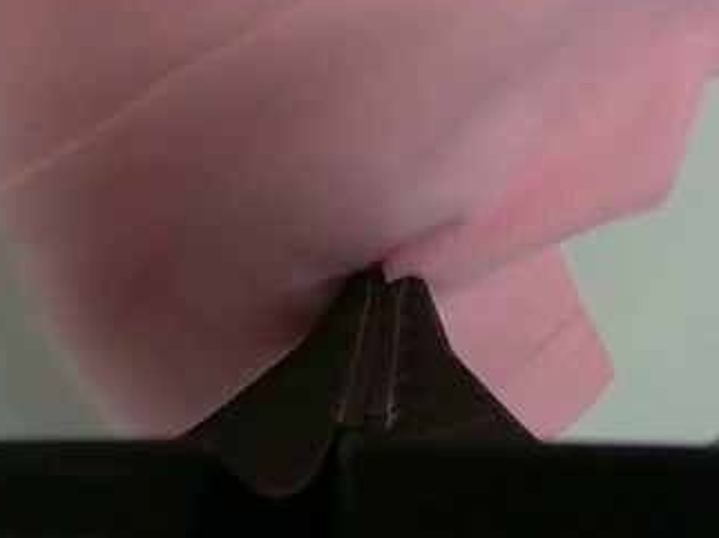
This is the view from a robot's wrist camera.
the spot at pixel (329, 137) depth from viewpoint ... 13.0 cm
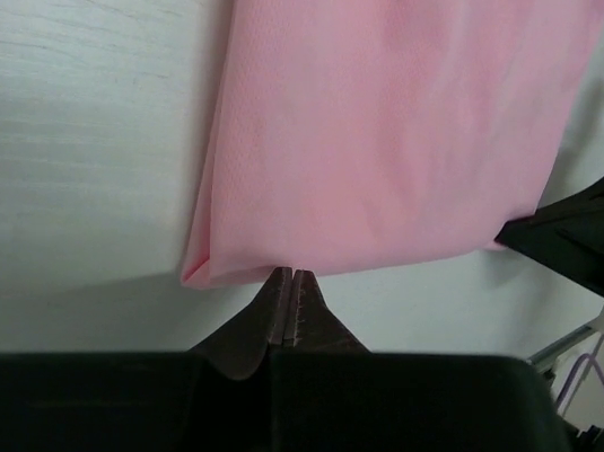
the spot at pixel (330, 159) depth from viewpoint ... 16.4 cm
